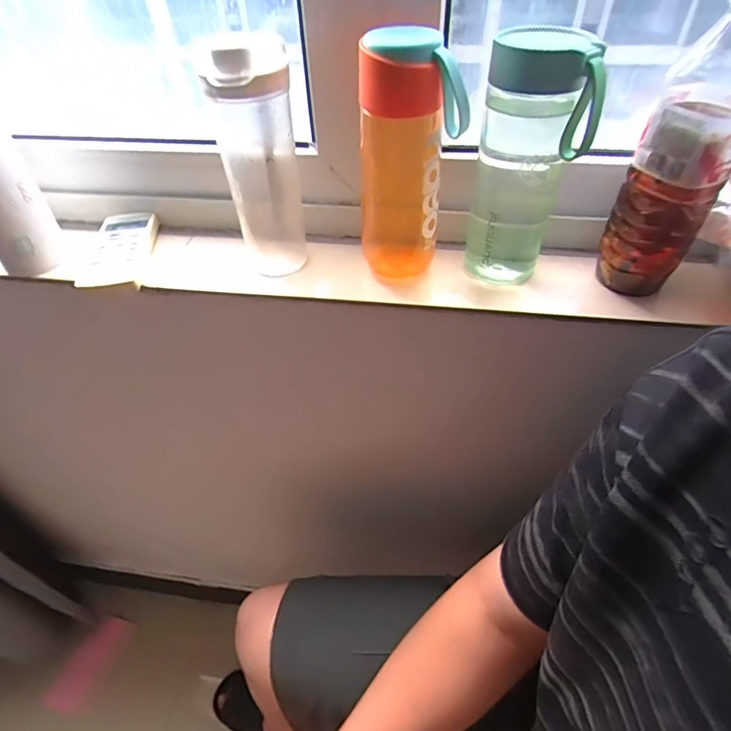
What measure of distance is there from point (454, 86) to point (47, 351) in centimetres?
67.2

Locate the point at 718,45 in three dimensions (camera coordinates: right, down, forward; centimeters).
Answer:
(22.4, -20.3, 29.9)

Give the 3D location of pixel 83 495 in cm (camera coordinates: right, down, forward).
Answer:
(-55.2, 25.4, 92.1)

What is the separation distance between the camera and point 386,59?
0.32 m

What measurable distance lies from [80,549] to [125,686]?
0.31 m

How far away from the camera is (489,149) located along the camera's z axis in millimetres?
453

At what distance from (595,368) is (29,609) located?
1.09m

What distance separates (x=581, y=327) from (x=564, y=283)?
1.93 inches

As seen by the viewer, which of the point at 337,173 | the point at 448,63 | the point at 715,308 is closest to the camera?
the point at 448,63

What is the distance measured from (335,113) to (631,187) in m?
0.28

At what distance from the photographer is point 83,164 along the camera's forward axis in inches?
20.18

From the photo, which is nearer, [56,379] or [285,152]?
[285,152]

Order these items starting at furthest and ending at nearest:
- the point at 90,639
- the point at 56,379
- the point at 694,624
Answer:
the point at 90,639
the point at 56,379
the point at 694,624

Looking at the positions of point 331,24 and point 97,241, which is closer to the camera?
point 331,24

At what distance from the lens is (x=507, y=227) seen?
451mm

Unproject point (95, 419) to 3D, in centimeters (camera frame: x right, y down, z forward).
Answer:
(-44.0, 8.8, 76.7)

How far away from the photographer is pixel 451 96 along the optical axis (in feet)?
1.11

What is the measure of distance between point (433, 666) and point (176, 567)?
2.572 feet

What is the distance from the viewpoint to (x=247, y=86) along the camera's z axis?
34.3cm

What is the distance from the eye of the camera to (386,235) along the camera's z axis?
0.48 m

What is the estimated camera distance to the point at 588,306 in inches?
16.27

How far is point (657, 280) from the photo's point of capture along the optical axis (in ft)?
1.33
